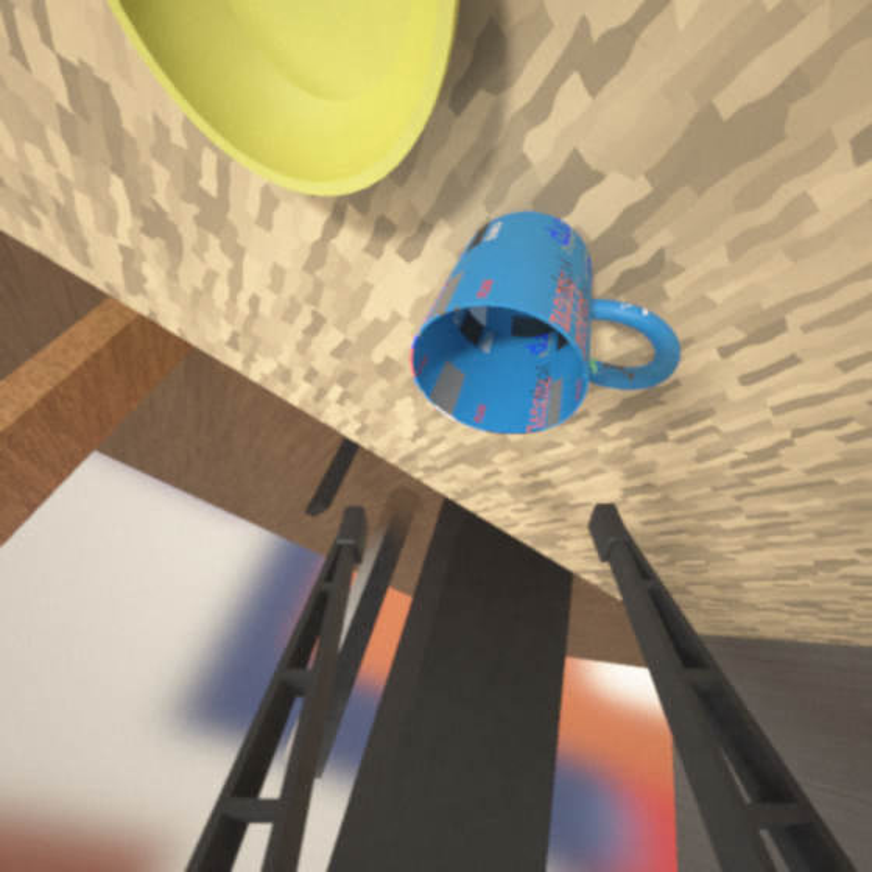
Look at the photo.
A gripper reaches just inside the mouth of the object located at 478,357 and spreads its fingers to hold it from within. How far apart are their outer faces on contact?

75 millimetres.

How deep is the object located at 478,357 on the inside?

71 millimetres.

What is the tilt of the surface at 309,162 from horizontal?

72 degrees.

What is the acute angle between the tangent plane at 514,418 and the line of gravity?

2 degrees.

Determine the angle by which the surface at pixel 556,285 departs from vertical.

2 degrees.

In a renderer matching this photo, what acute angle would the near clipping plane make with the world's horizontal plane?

57 degrees.

